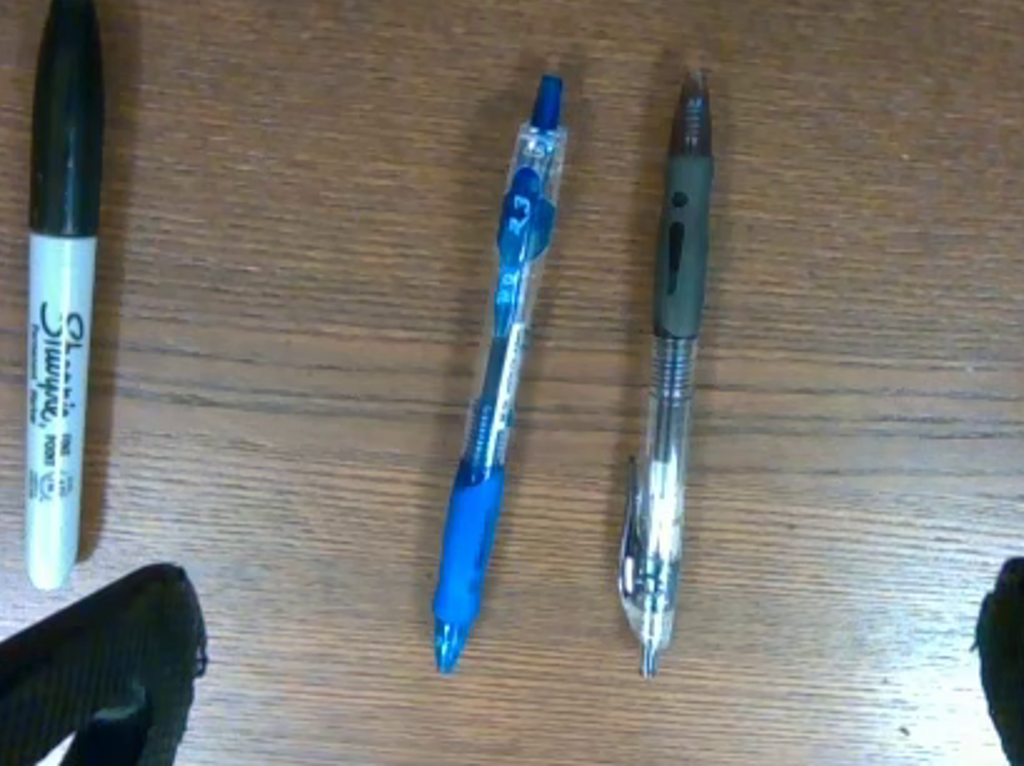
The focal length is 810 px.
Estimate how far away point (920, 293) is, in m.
0.191
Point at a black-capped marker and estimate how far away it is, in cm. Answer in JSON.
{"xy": [58, 295], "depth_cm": 17.3}
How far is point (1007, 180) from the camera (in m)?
0.186
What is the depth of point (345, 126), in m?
0.179
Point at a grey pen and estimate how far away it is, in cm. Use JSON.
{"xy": [665, 378], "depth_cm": 18.5}
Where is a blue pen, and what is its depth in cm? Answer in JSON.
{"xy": [495, 378], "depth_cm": 18.2}
